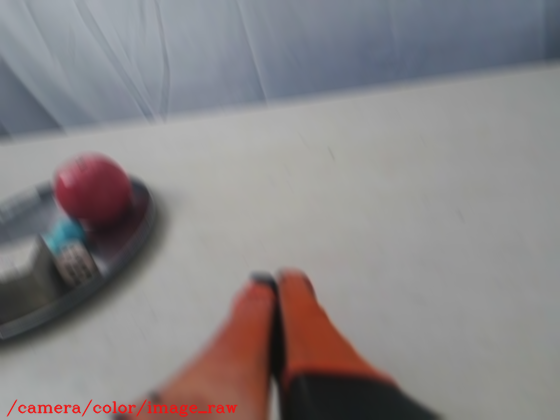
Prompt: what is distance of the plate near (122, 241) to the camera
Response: 46.8 centimetres.

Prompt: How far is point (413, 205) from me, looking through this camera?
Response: 41.0 centimetres.

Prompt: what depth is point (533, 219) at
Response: 36.2 centimetres.

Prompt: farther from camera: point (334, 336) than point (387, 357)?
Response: No.

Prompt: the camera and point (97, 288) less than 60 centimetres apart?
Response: Yes.

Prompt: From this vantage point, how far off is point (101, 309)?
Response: 39.2 centimetres.

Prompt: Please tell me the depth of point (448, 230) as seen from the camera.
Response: 37.3 centimetres.

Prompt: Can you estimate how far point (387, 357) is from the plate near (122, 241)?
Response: 30.5 centimetres.

